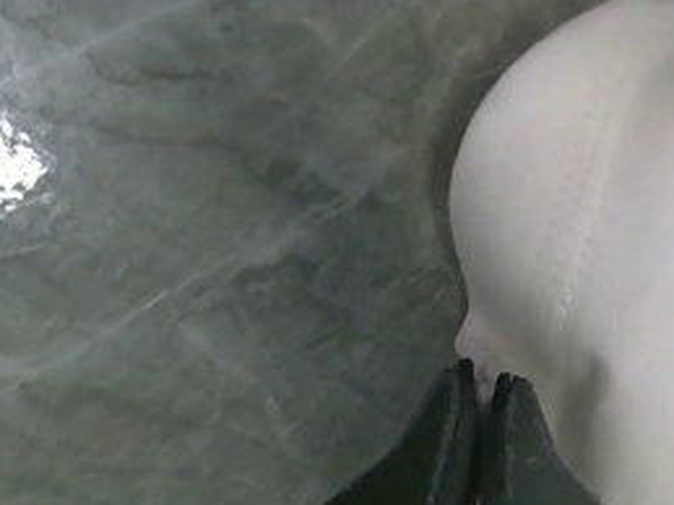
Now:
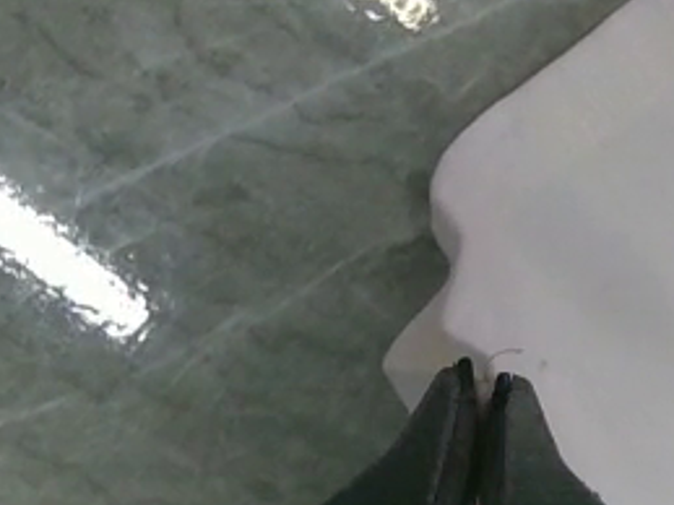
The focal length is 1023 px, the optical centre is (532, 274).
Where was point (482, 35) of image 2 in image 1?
out of view
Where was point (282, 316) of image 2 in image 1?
[71, 369]
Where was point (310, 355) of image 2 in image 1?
[117, 423]
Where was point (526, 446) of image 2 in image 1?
on the gripper
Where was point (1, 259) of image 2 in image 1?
out of view
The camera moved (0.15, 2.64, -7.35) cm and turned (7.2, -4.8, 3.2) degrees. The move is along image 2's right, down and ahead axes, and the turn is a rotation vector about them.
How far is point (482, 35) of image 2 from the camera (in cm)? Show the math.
Match in image 1: out of view, so can't triangulate
Depth ≈ 21.8 cm
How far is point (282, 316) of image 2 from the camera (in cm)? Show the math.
Match in image 1: (71, 369)
Lens distortion: small
Without the rotation = (71, 369) rotated by (-7.2, 4.8, -3.2) degrees = (172, 519)
Disparity in y = 519 − 316 = 203 px
Pixels from centre = 519 − 274 = 245 px
Depth = (focal length × move down − pixels from centre × move ahead) / disparity = (1023 × 2.64 − 245 × (-7.35)) / 203 = (2700.72 − (-1800.75)) / 203 = 4501.47 / 203 = 22.2 cm
